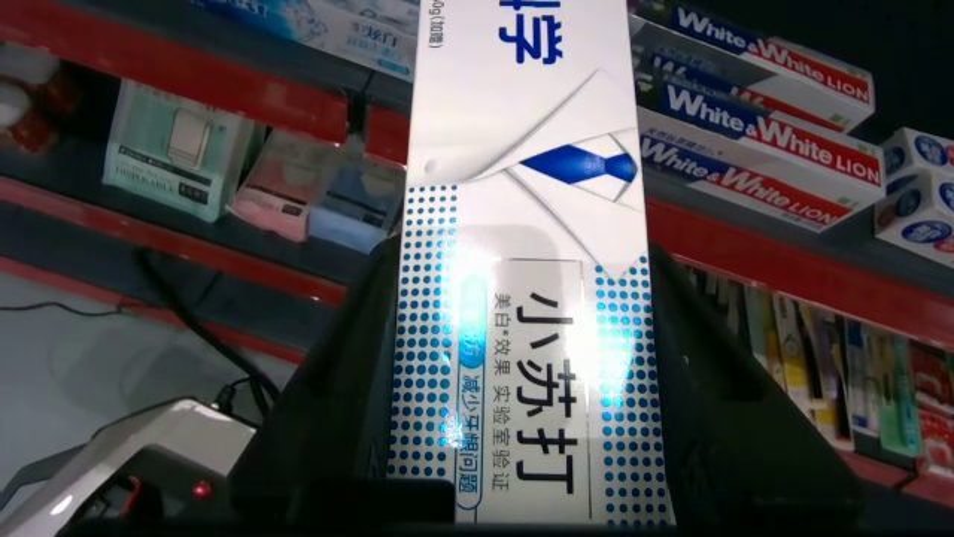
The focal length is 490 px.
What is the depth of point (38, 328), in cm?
112.1
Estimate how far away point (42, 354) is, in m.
1.106
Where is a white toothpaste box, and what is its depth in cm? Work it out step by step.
Position in the image: (747, 154)
Edges: (736, 202), (768, 110)
Apparent span = sqrt((768 - 736)^2 + (202 - 110)^2) = 97 px
Physical span: about 6.4 cm
Distance from the camera = focal length * physical span / apparent span = 490 * 6.4 / 97 = 32.3 cm
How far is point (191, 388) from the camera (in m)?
1.108
